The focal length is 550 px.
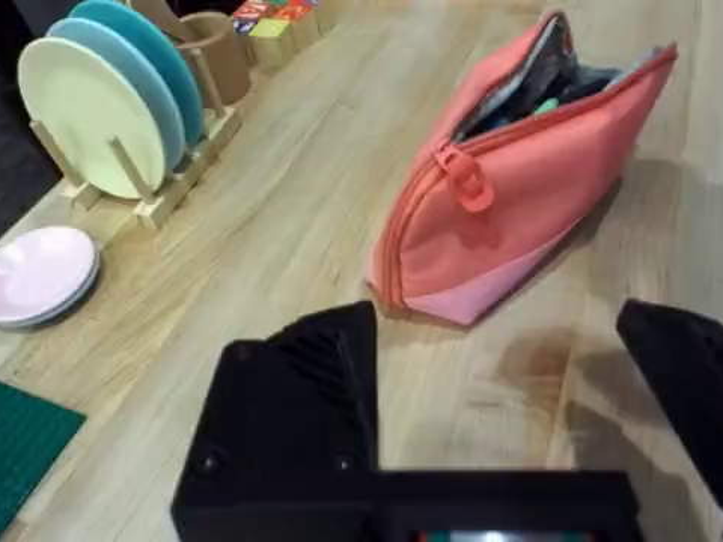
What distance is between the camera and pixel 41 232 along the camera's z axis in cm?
38.9

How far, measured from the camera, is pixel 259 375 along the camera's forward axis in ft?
0.475

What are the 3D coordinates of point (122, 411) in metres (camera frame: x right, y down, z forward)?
(-0.134, 0.079, 0.311)

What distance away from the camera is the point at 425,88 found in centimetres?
47.0

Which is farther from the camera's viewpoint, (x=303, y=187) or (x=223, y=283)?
(x=303, y=187)

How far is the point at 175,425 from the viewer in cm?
30.2

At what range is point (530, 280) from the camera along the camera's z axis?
332 millimetres

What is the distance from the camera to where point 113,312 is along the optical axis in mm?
357

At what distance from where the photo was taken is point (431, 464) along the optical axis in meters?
0.271

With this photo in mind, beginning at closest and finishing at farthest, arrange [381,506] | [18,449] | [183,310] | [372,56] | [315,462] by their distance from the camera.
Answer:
[381,506] < [315,462] < [18,449] < [183,310] < [372,56]

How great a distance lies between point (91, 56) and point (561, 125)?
0.914 feet

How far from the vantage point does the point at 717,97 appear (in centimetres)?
41.7

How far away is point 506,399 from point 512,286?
7.5cm

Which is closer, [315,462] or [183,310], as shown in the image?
[315,462]

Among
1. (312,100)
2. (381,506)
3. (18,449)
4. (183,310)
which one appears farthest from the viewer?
(312,100)

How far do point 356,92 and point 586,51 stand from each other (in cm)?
20.4

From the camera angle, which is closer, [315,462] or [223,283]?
[315,462]

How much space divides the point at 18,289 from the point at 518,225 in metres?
0.323

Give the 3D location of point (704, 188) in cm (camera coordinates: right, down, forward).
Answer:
(22.9, -5.5, 36.1)

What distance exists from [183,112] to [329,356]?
11.42 inches

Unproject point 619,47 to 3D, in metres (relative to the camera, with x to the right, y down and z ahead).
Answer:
(0.224, -0.194, 0.472)

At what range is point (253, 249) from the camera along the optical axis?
1.237ft

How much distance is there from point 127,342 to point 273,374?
230 millimetres
